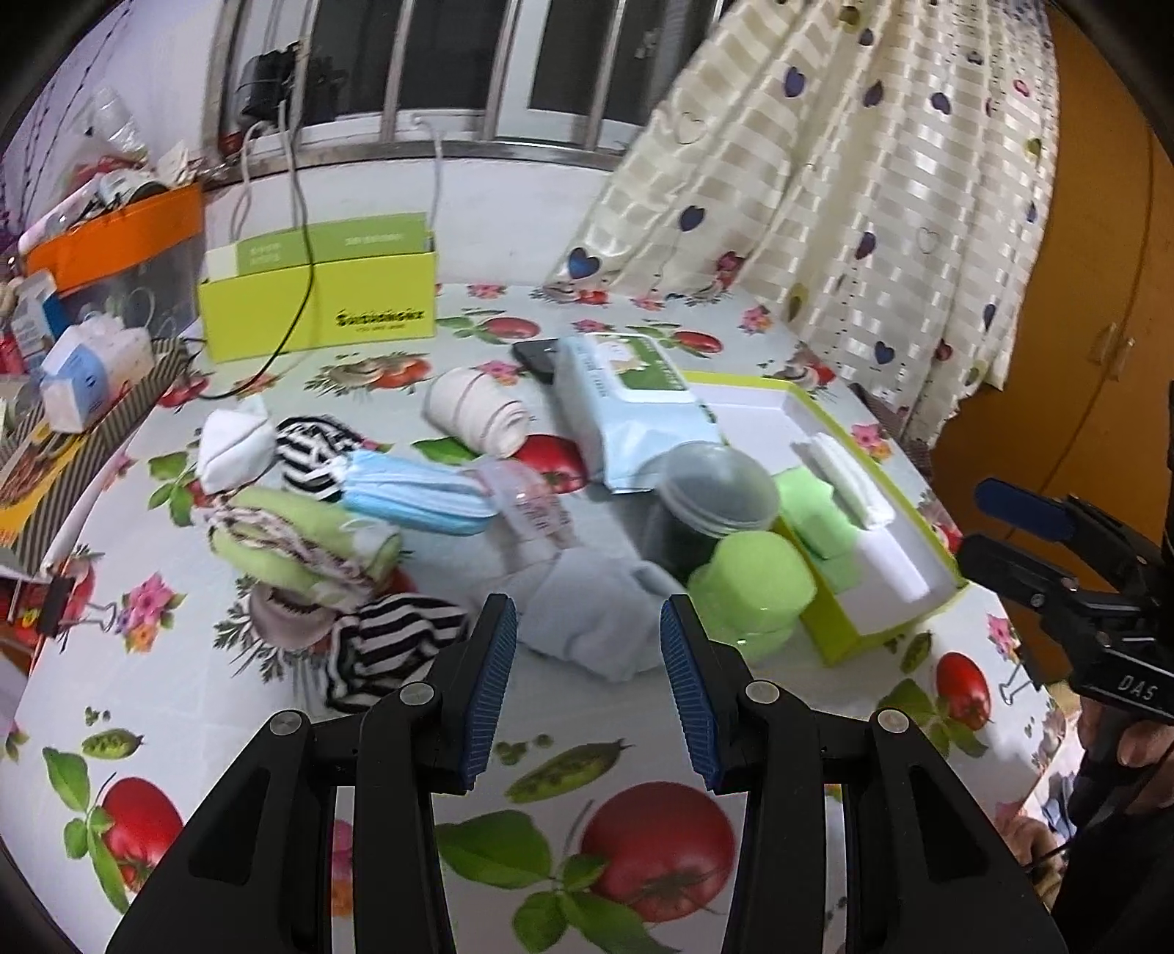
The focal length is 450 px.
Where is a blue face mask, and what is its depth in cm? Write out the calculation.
Position in the image: (434, 498)
Opposite edges: (406, 527), (419, 462)
Apparent span = √((419 − 406)² + (527 − 462)²) = 66 px
Physical span ≈ 3.4 cm
Depth = focal length × physical span ÷ apparent span = 450 × 3.4 ÷ 66 = 23.2 cm
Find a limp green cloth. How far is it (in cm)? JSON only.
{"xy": [328, 555], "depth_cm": 18.8}
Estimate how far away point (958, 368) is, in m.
0.695
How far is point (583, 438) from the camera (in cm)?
30.4
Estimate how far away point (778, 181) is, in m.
0.499
